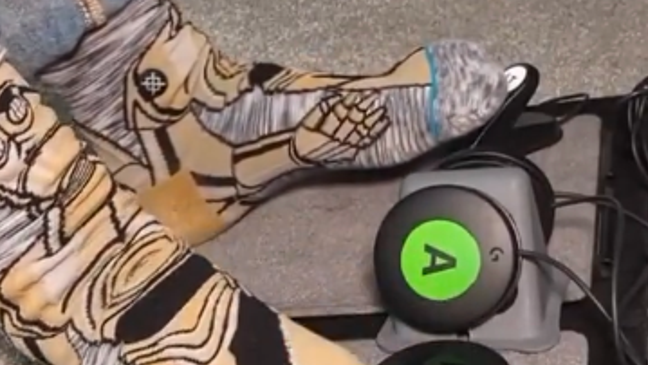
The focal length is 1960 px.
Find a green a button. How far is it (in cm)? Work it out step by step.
Location: (441, 261)
Edge pixels: (423, 223), (457, 297)
Apparent size = sqrt((457 - 423)^2 + (297 - 223)^2) = 81 px
Actual size ≈ 4.0 cm
Depth = focal length * actual size / apparent size = 1960 * 4.0 / 81 = 96.8 cm
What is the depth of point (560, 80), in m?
1.342
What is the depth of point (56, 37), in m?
1.074
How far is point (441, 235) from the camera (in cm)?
97.1
